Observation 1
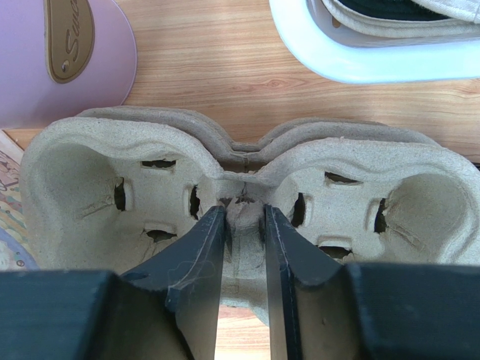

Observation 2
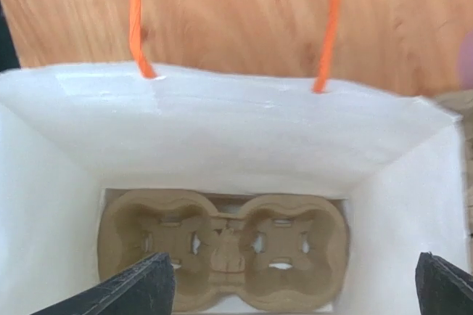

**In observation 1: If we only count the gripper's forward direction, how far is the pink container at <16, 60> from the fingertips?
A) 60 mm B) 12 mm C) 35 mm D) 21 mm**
C

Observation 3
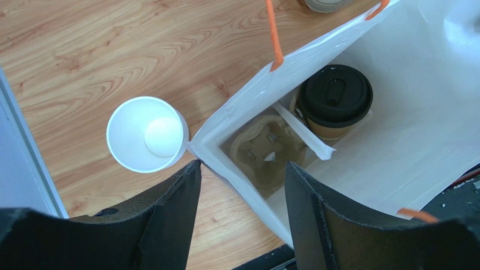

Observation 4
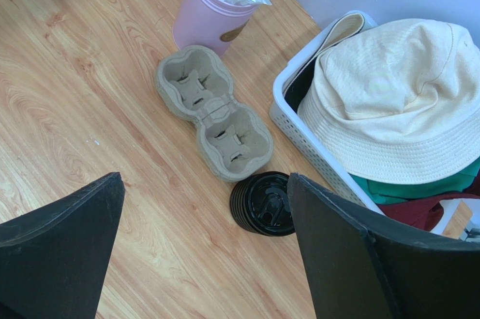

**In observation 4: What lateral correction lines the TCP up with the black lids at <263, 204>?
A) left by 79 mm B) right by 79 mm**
B

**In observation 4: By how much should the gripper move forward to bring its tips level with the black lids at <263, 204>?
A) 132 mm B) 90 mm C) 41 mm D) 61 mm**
A

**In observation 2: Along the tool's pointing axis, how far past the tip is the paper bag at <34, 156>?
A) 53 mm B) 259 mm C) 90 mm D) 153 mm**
C

